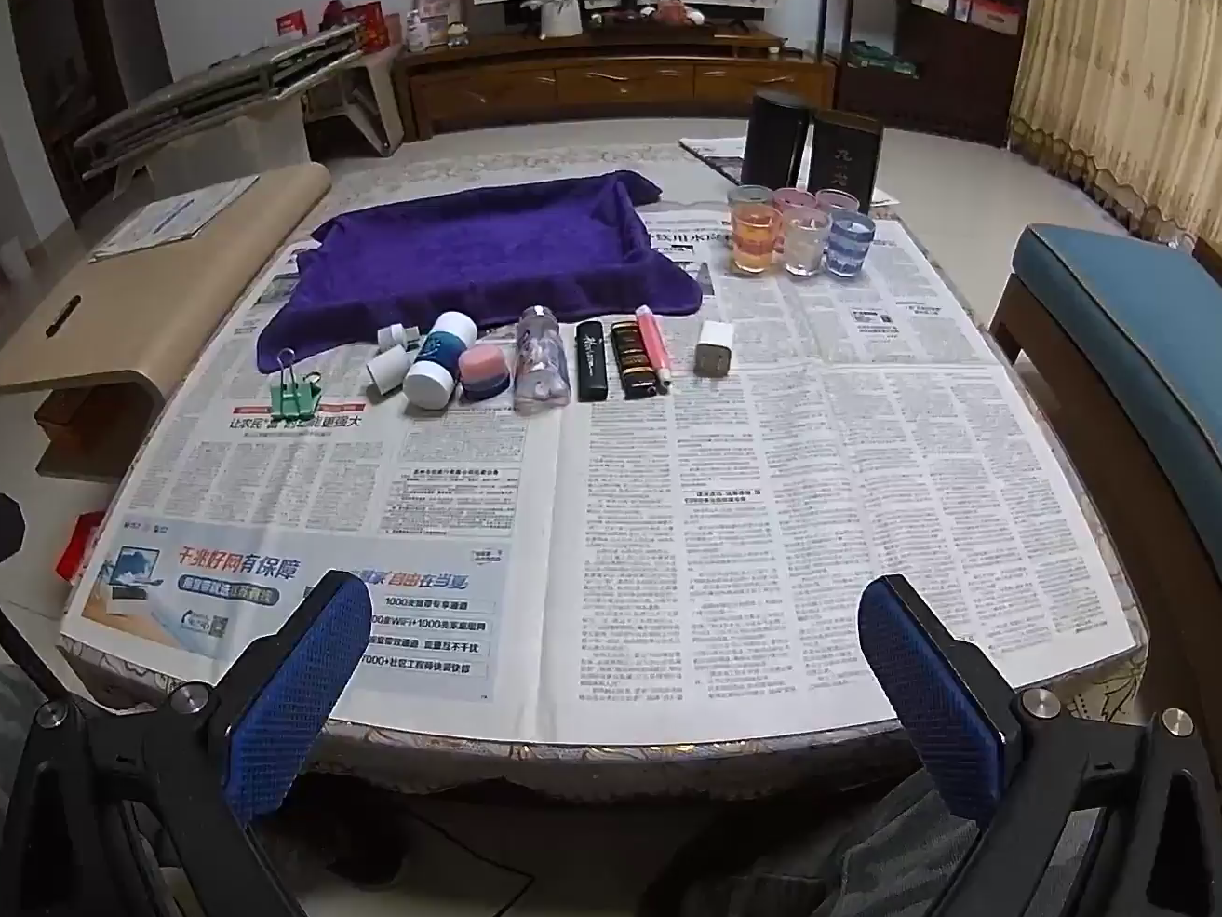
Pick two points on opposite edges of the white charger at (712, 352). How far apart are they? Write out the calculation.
Actual size: about 4.2 cm
Edge pixels: (711, 377), (714, 321)
Size in pixels = sqrt((714 - 711)^2 + (377 - 321)^2) = 56 px
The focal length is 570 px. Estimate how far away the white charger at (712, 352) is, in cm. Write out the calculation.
Distance = focal length * actual size / size in pixels = 570 * 4.2 / 56 = 42.8 cm
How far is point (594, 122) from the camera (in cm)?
213.5
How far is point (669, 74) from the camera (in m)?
2.02
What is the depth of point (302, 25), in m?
1.93
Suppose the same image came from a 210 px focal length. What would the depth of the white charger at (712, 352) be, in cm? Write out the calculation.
Distance = focal length * actual size / size in pixels = 210 * 4.2 / 56 = 15.8 cm
